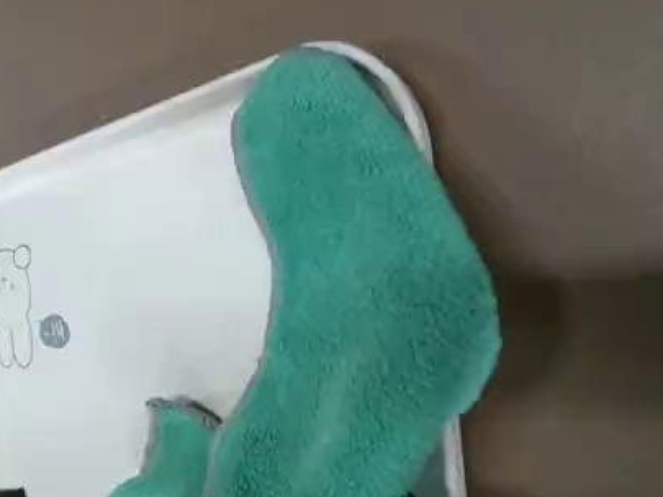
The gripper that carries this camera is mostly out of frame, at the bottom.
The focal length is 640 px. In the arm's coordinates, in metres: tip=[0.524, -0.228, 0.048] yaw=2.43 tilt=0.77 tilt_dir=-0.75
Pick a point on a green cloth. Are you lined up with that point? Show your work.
Green cloth: at (380, 350)
Going straight down, the gripper lands at: (236, 482)
Error right in the picture ~ 0.038 m
Error up in the picture ~ 0.040 m
Picture right, in the arm's axes = (cos(yaw), sin(yaw)) = (cos(2.43), sin(2.43)) = (-0.757, 0.653)
Picture up, in the arm's axes = (-sin(yaw), cos(yaw)) = (-0.653, -0.757)
Move = error right * picture right + error up * picture up = 0.038 * (-0.757, 0.653) + 0.040 * (-0.653, -0.757) = (-0.055, -0.005) m
Goal = tip + move = (0.524, -0.228) + (-0.055, -0.005) = (0.469, -0.233) m
Distance to move = sqrt((-0.055)**2 + (-0.005)**2) = 0.055 m
Lined up (within 0.02 m)? 0.055 >= 0.02, so no
